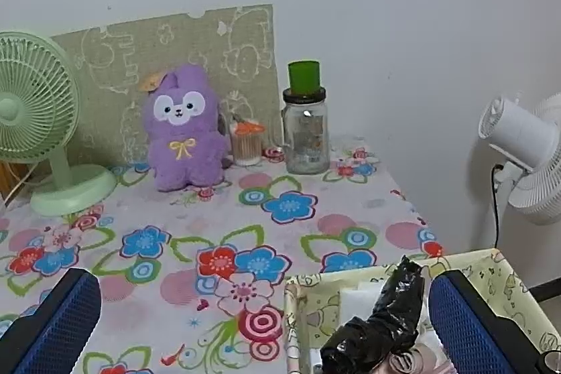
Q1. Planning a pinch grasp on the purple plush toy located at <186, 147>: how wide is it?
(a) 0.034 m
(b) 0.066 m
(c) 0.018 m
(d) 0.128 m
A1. d

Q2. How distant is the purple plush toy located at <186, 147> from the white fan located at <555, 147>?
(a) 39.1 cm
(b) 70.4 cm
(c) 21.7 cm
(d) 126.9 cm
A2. b

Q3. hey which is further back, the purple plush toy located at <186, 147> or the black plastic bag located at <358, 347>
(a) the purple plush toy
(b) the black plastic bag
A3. a

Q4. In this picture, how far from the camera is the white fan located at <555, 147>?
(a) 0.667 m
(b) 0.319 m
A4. a

